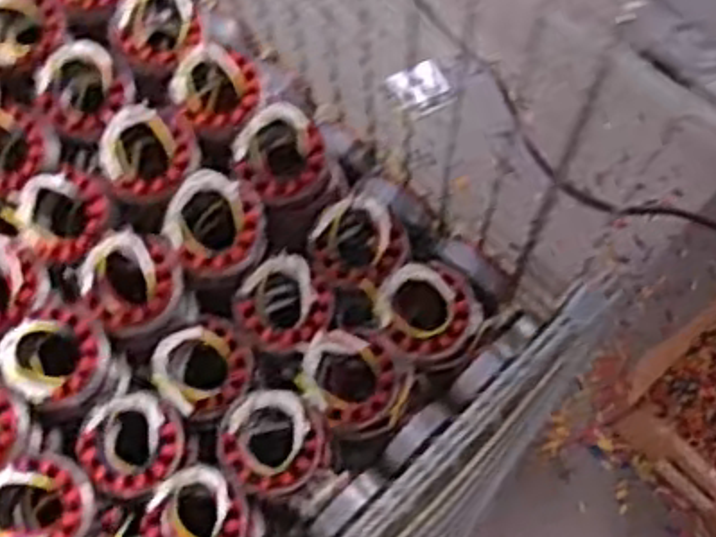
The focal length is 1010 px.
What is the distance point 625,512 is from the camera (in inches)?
48.12

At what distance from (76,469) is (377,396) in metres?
0.26

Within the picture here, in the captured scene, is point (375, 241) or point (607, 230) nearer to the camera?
point (375, 241)

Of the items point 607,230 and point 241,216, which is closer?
point 241,216

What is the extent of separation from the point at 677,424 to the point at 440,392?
449 millimetres

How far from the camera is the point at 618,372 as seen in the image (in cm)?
126.2

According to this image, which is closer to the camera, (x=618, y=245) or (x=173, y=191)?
(x=173, y=191)

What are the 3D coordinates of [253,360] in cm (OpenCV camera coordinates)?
(-9.1, 8.0, 87.8)

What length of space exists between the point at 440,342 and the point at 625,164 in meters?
0.58

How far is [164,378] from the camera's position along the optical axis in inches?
34.04

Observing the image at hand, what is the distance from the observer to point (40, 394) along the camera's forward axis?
2.752ft

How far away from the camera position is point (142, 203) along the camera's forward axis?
2.981ft

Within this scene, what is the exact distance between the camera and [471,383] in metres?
0.92

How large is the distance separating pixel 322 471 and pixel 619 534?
1.681ft

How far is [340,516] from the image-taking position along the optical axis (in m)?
0.87

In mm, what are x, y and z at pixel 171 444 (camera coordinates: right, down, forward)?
(-159, 150, 859)

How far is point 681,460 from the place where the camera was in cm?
114.2

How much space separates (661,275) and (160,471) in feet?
2.40

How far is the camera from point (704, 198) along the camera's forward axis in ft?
4.34

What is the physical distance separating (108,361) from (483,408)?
1.054ft

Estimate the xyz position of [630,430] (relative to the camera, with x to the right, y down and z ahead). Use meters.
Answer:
(0.324, 0.192, 1.202)
